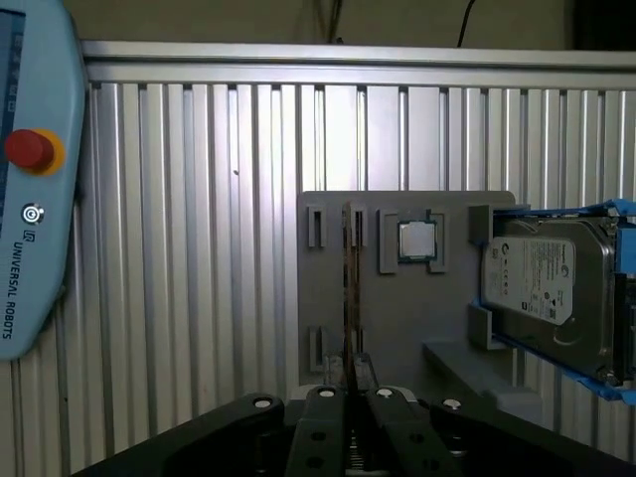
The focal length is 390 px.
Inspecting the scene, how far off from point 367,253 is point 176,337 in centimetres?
19.2

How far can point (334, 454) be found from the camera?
8.1cm

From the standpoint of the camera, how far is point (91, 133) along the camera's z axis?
1.139 feet

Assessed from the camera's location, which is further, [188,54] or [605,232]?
[188,54]

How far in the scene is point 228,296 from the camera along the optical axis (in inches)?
14.26

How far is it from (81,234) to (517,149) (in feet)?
1.354

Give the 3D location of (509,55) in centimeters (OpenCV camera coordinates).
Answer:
(18.0, -17.8, 36.8)

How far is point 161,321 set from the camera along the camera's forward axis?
14.12 inches

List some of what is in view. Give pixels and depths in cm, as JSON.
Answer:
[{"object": "ram", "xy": [348, 288], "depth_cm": 36.0}, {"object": "pale blue teach pendant", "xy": [35, 249], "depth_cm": 31.2}, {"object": "round red button", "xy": [27, 149], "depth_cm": 29.0}]

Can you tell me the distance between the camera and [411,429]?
89 millimetres

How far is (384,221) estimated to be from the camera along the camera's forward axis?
34.9 centimetres

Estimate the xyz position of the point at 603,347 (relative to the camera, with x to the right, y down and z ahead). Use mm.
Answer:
(169, 62, 230)

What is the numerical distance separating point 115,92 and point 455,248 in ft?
1.114

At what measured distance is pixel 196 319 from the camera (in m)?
0.361

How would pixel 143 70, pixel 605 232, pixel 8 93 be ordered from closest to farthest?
pixel 605 232, pixel 8 93, pixel 143 70

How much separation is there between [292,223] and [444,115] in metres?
0.176

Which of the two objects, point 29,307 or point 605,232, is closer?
point 605,232

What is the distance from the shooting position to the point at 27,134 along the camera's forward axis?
0.290 metres
